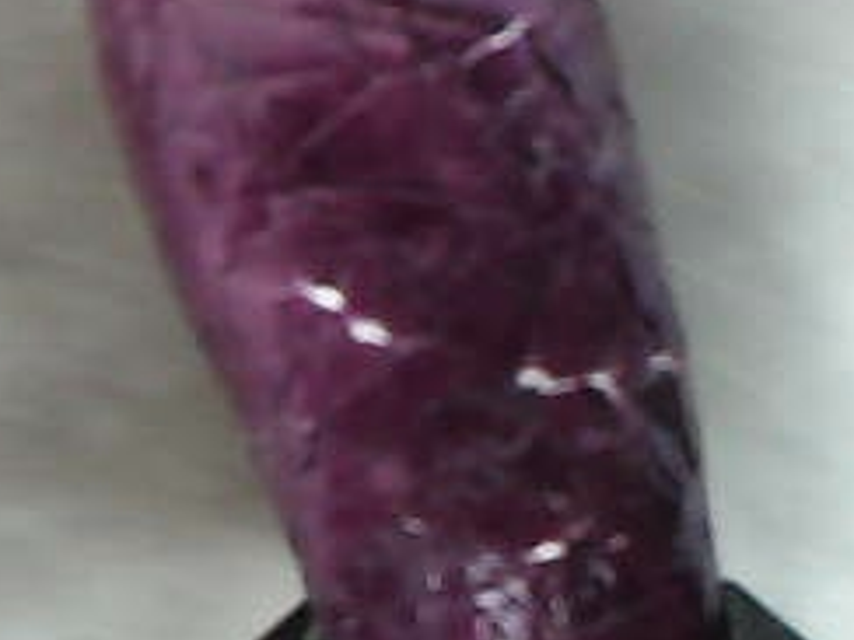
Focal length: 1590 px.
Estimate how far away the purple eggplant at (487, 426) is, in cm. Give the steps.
Actual span ≈ 2.9 cm
Edges: (274, 494), (682, 365)
Apparent span = √((682 − 274)² + (494 − 365)²) = 428 px
Depth = focal length × actual span / apparent span = 1590 × 2.9 / 428 = 10.8 cm
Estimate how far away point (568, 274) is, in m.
0.104
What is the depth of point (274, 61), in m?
0.099
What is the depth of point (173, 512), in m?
0.148
